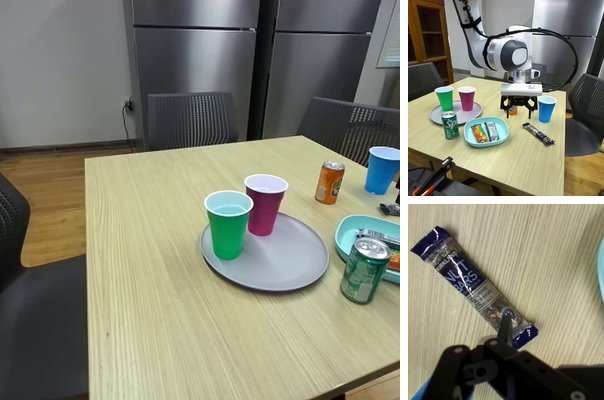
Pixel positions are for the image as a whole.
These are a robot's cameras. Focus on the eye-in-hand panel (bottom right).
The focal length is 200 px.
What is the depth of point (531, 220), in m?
0.22
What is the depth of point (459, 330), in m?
0.27
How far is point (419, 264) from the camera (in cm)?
24.0
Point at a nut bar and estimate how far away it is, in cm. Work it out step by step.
Location: (474, 288)
Endpoints: (424, 236), (533, 338)
Span in pixels = sqrt((533 - 424)**2 + (338 - 236)**2) = 149 px
Real span ~ 16.5 cm
Distance = focal length * real span / span in pixels = 200 * 16.5 / 149 = 22.1 cm
